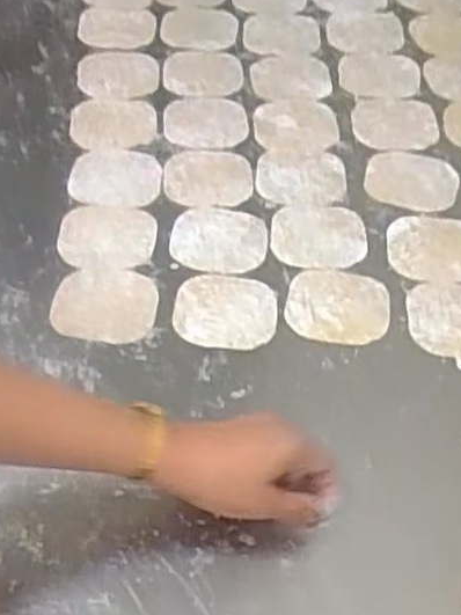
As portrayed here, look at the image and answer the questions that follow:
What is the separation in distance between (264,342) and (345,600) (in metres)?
0.213

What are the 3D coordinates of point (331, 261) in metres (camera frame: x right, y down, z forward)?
(0.084, -0.038, 0.736)

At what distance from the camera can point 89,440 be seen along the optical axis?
0.450m

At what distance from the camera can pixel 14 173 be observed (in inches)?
30.75

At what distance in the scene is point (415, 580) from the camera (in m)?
0.559

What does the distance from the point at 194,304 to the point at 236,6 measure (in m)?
0.453

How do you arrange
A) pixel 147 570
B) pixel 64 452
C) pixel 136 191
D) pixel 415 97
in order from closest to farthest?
pixel 64 452 → pixel 147 570 → pixel 136 191 → pixel 415 97

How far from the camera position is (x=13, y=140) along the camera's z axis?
805 mm

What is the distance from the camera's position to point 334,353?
0.669 meters

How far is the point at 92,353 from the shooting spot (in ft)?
2.120

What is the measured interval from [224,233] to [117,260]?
3.84 inches

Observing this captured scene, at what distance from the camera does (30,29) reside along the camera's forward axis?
0.950m

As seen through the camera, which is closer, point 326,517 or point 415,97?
point 326,517

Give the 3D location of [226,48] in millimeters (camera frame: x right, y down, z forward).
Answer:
(-7, -271, 911)

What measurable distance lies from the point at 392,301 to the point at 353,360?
75 millimetres

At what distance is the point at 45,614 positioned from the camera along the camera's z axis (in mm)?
514

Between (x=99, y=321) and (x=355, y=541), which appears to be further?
(x=99, y=321)

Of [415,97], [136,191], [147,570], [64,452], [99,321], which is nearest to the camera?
[64,452]

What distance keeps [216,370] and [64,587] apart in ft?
0.668

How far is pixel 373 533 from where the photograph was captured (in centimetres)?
57.7

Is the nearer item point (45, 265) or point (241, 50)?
point (45, 265)

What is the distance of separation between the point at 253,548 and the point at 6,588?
0.166 meters

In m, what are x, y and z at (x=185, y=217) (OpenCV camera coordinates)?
(-0.041, -0.079, 0.750)
